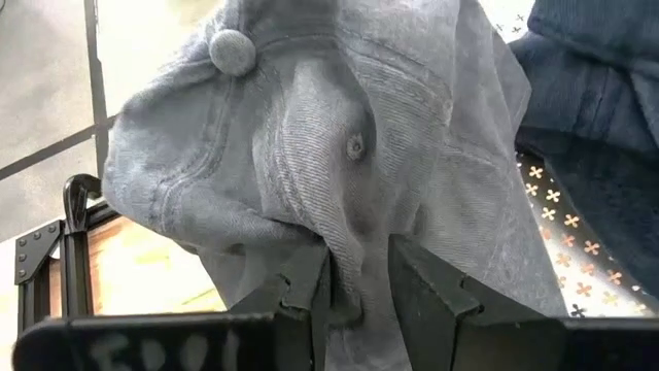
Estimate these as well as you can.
Operator: Which way, up or down in its own camera frame, should the end effector shift to point directly at the grey denim cap at [319, 129]?
Robot: up
Operator: Checking alignment with the top button at [232, 49]: does the arm go left or right?
Robot: left
Operator: which way to nudge the arm for the grey denim cap at [319, 129], left or right
Robot: left
Operator: What distance separates the top button at [232, 49] from the camera, in inches? Round it.
Robot: 5 inches
